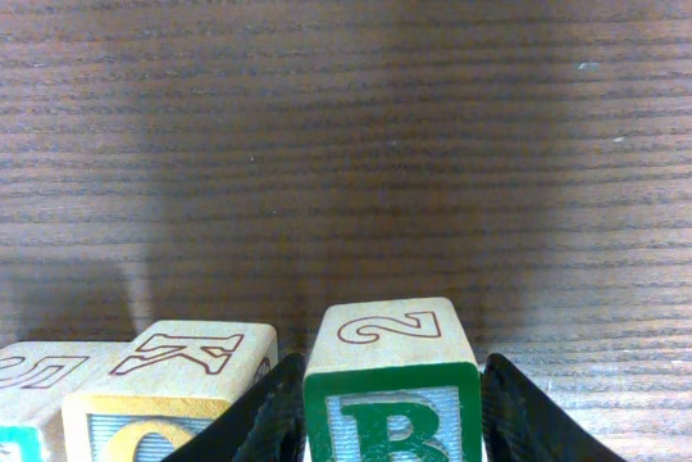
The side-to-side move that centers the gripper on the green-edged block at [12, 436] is 6.5 cm left.
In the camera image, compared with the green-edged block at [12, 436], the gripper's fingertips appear higher.
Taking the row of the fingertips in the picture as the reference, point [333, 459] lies below it.
